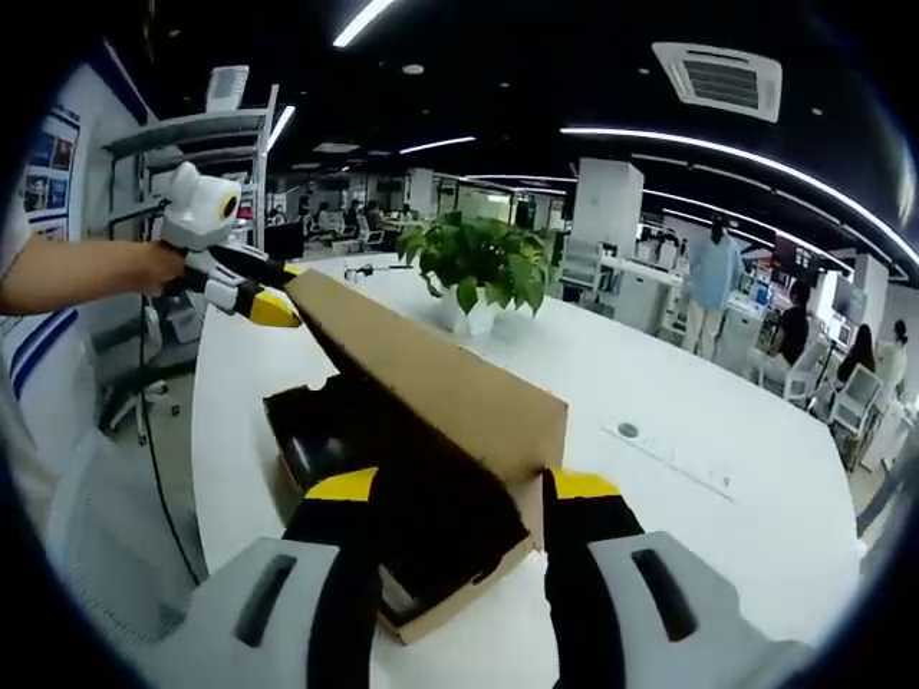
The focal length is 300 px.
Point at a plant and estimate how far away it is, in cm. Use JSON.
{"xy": [481, 266], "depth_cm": 63.3}
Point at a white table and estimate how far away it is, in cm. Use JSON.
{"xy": [689, 474], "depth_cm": 33.3}
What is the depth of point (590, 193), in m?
4.790
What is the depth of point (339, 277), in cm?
116.1
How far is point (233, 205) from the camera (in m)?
0.211
